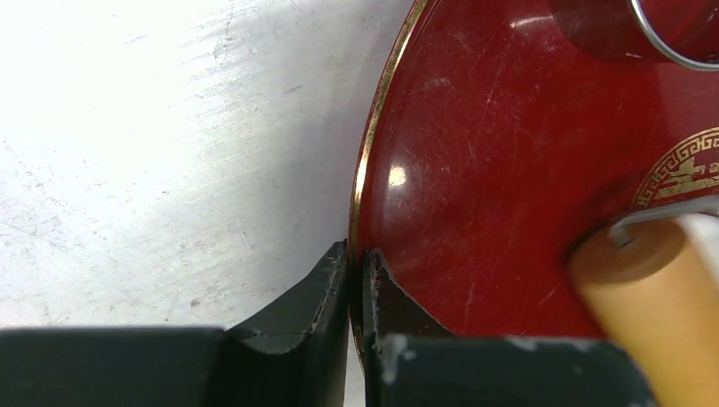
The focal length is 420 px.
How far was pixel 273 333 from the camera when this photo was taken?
75 millimetres

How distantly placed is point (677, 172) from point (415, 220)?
0.108 meters

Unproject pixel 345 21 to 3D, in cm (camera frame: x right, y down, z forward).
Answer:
(-0.4, -5.6, 13.0)

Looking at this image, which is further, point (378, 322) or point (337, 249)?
point (337, 249)

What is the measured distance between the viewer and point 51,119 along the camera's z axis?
126mm

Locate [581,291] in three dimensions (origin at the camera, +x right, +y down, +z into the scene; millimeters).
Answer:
(87, 34, 163)

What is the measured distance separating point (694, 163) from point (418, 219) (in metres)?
0.114

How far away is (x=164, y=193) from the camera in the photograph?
0.138 meters

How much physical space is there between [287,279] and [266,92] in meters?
0.066

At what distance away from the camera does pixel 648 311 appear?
14.2cm

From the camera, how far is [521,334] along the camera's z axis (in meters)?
0.175

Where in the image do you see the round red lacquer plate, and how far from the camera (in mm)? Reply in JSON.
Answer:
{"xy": [469, 162], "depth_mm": 146}

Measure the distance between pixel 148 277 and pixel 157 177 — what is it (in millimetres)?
36

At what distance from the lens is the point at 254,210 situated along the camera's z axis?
14.4 centimetres

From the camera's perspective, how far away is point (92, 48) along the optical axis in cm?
12.2

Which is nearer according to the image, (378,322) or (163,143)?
(378,322)

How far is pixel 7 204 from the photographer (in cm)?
13.1

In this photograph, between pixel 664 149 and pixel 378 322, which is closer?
pixel 378 322
